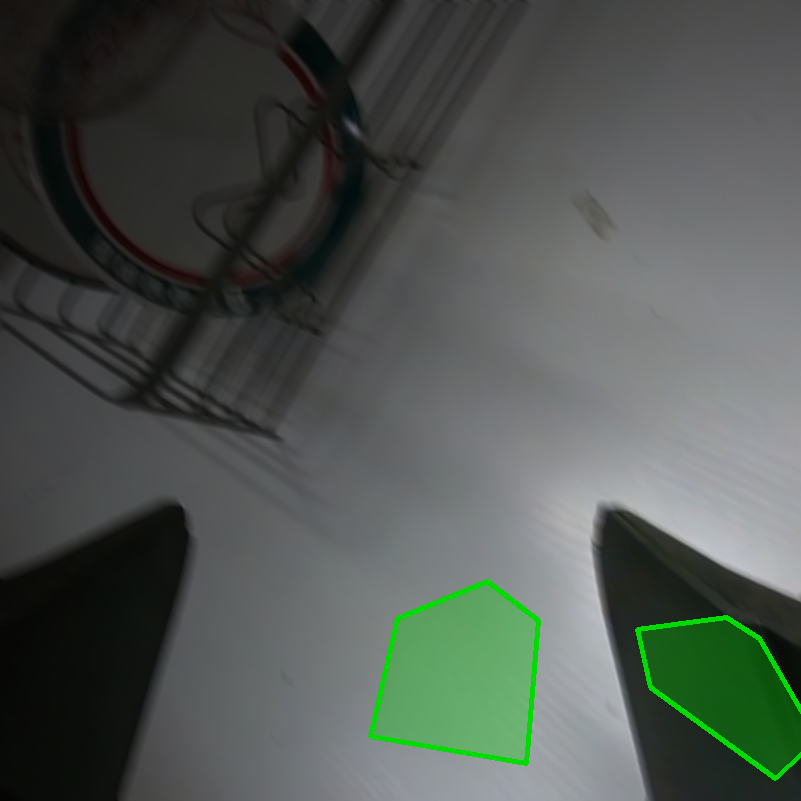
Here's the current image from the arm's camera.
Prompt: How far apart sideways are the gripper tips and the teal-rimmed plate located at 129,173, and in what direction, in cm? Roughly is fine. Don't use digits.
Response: Fifteen centimetres left

